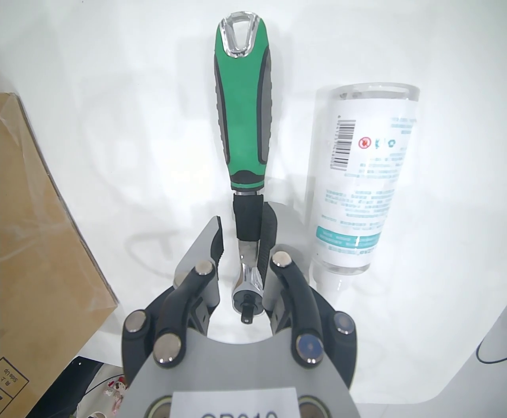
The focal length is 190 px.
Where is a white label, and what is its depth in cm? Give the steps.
Pixel: (263, 402)
Opposite edges: (171, 402), (298, 402)
Size in pixels = 298 - 171 = 127 px
Physical size: about 3.6 cm
Depth = focal length * physical size / size in pixels = 190 * 3.6 / 127 = 5.4 cm
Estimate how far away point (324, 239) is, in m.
0.109
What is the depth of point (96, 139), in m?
0.143
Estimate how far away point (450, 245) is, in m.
0.125
